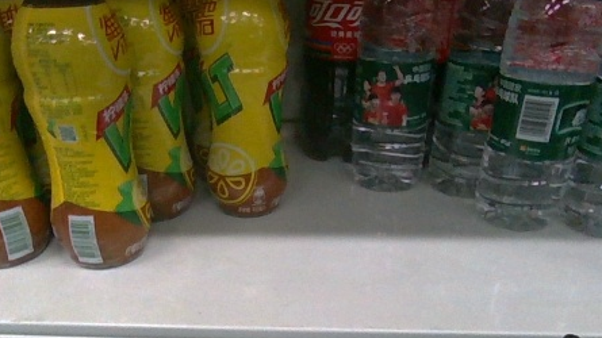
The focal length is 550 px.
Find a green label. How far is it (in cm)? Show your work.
Position in the image: (540, 118)
Opposite edges: (496, 110), (582, 126)
Size in the image = √((582 - 496)² + (126 - 110)²) = 87 px
Real size ≈ 6.0 cm
Depth = focal length · real size / size in the image = 550 · 6.0 / 87 = 37.9 cm
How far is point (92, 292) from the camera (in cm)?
35.4
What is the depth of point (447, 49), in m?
0.444
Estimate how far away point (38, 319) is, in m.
0.330
